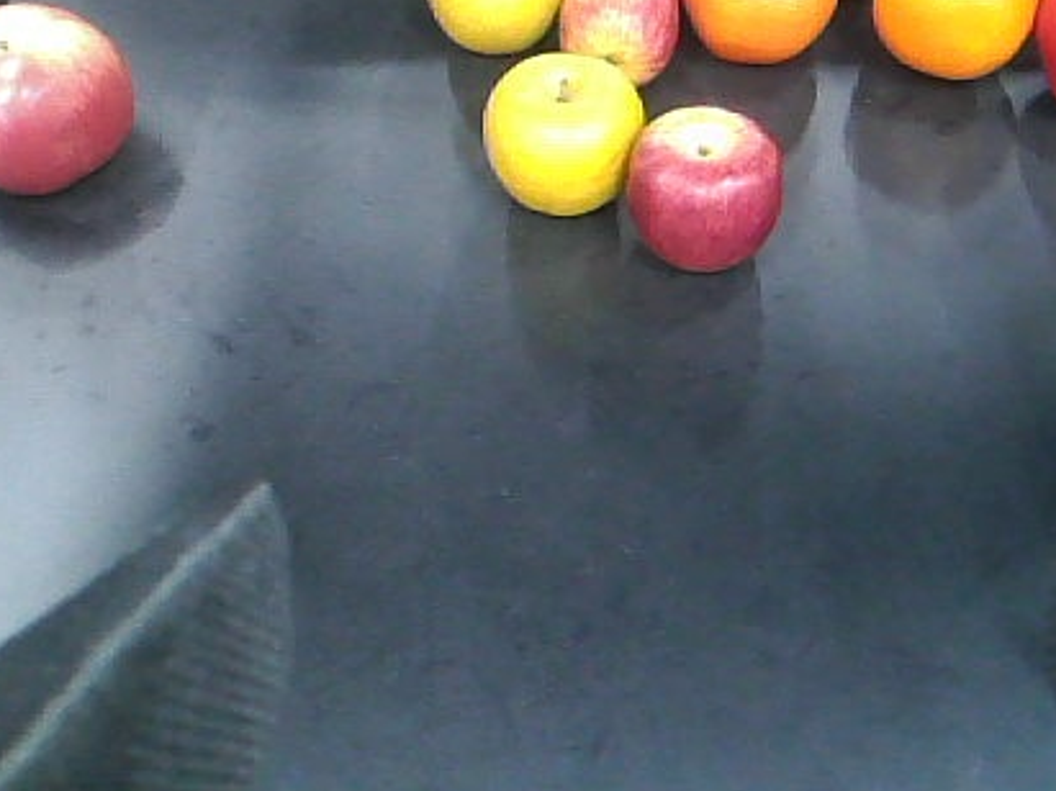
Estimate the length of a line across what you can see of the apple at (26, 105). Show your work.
Real size ≈ 9.1 cm
Endpoints: (26, 3), (26, 193)
Size in pixels = 193 - 3 = 190 px
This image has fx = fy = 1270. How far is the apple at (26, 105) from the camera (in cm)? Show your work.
Distance = focal length * real size / size in pixels = 1270 * 9.1 / 190 = 60.8 cm
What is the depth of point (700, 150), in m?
0.603
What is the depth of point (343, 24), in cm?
75.8
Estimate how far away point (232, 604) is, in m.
0.105
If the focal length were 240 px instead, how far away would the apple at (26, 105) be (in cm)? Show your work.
Distance = focal length * real size / size in pixels = 240 * 9.1 / 190 = 11.5 cm
